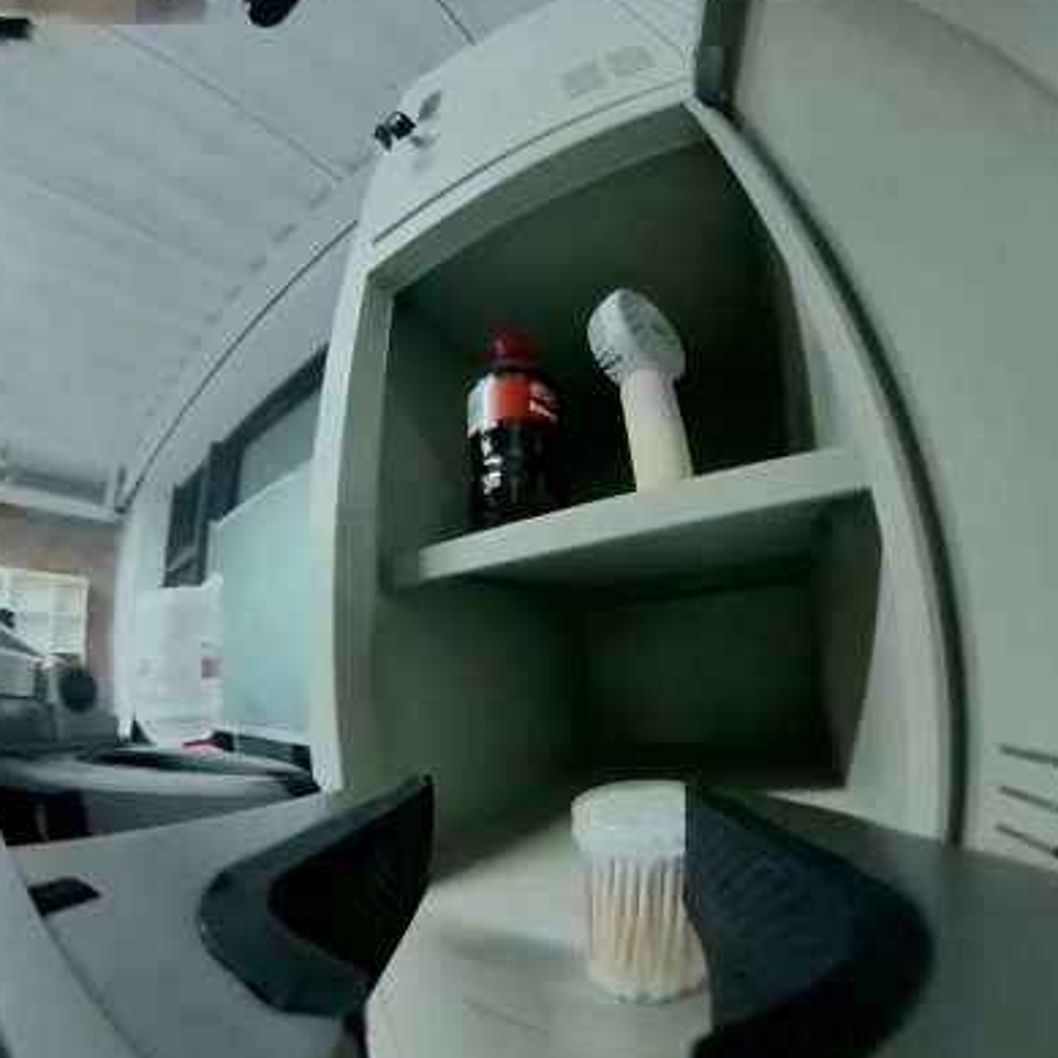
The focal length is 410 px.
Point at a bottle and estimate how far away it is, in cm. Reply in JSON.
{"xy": [509, 412], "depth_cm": 24.3}
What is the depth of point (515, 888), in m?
0.209
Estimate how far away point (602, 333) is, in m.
0.211
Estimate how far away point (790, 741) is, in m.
0.436
